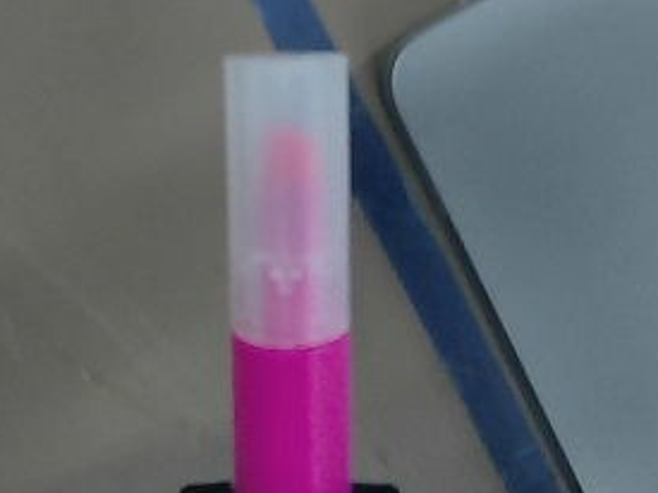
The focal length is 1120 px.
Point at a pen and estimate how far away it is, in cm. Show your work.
Pixel: (288, 132)
Endpoints: (232, 390), (347, 388)
Span in the image = sqrt((347 - 232)^2 + (390 - 388)^2) = 115 px
True span ≈ 1.5 cm
Depth = focal length * true span / span in the image = 1120 * 1.5 / 115 = 14.6 cm
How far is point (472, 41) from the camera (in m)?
0.198
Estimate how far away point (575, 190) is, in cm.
20.7
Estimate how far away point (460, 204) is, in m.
0.204
